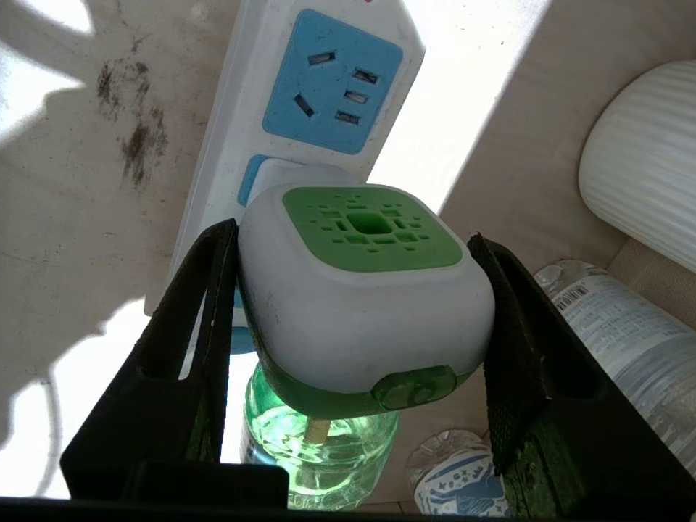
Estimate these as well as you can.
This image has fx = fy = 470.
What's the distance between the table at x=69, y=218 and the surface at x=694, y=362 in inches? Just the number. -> 12
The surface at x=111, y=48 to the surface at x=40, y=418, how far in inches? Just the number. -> 8
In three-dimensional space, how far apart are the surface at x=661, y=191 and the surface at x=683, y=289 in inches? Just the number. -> 4
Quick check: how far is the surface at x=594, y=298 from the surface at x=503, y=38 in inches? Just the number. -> 6
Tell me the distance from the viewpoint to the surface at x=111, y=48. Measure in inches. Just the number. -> 6
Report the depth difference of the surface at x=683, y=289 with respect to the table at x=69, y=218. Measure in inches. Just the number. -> 4
